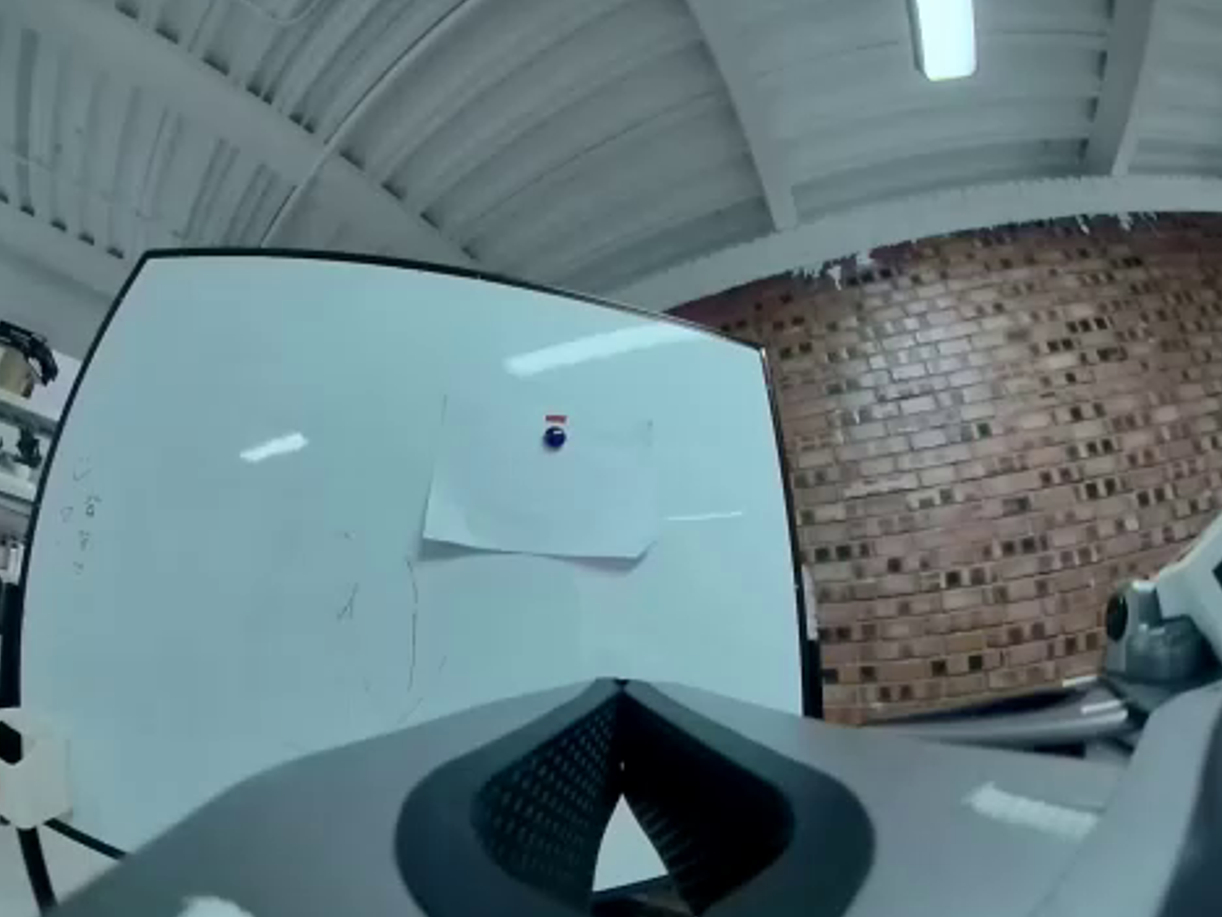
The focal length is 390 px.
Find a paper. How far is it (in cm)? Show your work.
Position in the image: (507, 495)
Edges: (436, 461), (654, 483)
Span in the image = √((654 - 436)² + (483 - 461)²) = 219 px
Physical span ≈ 28.8 cm
Distance from the camera = focal length × physical span / span in the image = 390 × 28.8 / 219 = 51.3 cm
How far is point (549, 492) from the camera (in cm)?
49.4
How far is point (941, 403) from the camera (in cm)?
105.0
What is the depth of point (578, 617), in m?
0.462
